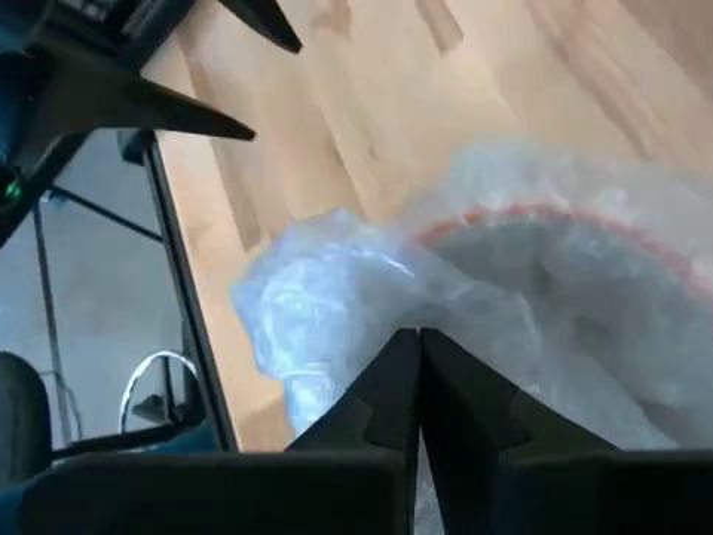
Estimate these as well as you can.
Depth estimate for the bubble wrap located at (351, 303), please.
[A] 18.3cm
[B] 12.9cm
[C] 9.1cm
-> [B] 12.9cm
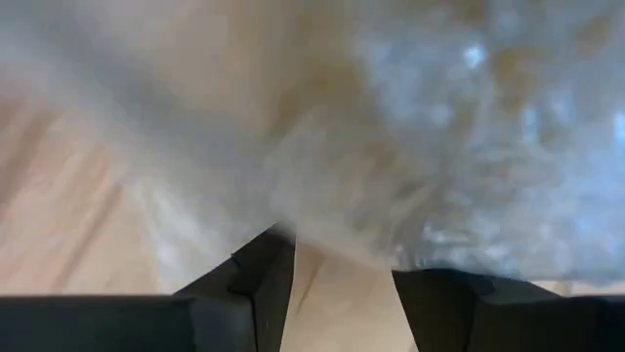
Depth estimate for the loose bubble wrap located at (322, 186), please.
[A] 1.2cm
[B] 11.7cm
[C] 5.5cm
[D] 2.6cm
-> [B] 11.7cm
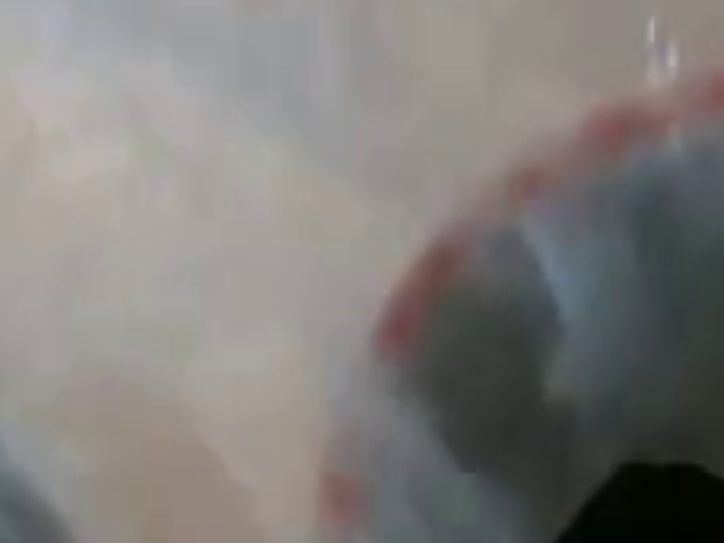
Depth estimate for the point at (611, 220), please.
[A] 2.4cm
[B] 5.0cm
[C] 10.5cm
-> [C] 10.5cm
